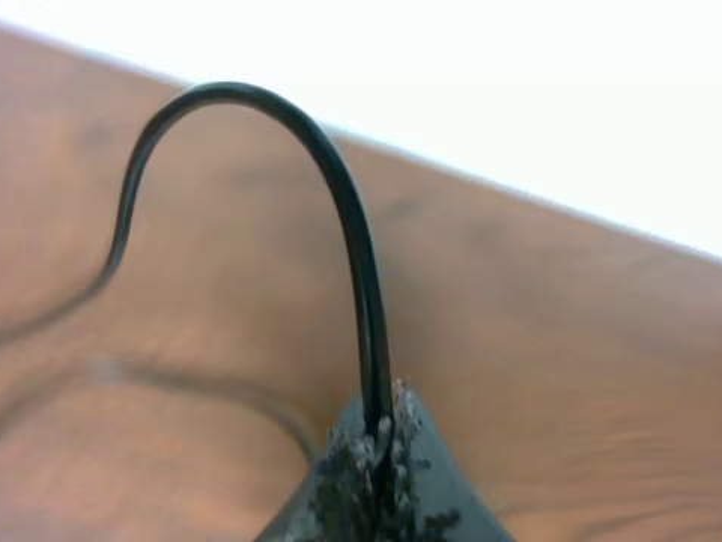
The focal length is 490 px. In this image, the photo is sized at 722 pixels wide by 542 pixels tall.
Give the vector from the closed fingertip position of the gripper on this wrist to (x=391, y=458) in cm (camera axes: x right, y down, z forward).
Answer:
(0.3, -0.7, -2.5)

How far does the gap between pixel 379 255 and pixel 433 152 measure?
131 mm

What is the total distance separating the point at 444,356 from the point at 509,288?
10.5 cm

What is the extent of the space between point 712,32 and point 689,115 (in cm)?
7.6

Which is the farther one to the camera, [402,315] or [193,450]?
[402,315]

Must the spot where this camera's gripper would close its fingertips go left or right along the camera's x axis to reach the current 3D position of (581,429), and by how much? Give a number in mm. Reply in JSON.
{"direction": "right", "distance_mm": 173}

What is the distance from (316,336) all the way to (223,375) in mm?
71

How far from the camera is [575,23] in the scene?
36.4 centimetres

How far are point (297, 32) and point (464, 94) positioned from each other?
14.8 cm

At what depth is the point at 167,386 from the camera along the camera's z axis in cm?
30.2

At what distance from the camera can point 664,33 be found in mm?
365

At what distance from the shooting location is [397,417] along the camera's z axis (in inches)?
3.25

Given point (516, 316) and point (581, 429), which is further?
point (516, 316)

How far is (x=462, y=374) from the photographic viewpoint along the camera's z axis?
0.374 m

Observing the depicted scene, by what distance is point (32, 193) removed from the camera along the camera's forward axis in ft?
1.122

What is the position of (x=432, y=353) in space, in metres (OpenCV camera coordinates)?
(0.055, 0.063, 0.376)

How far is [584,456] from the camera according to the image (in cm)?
36.8

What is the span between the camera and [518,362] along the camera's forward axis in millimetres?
397

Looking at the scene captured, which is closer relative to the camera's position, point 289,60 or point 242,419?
point 242,419

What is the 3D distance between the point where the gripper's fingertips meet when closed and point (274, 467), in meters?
0.225

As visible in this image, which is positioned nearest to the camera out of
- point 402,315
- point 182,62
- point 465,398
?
point 465,398

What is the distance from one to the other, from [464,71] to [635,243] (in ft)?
0.964

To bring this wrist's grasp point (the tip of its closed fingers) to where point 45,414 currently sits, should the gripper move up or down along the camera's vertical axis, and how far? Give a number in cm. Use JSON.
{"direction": "down", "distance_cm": 4.6}

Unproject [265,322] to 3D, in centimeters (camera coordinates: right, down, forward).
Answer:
(-6.7, 3.7, 34.6)

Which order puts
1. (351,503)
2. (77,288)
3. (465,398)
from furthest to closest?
(465,398)
(77,288)
(351,503)

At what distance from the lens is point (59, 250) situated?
12.84 inches

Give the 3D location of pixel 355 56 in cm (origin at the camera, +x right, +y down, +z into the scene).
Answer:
(-0.4, -17.6, 39.8)
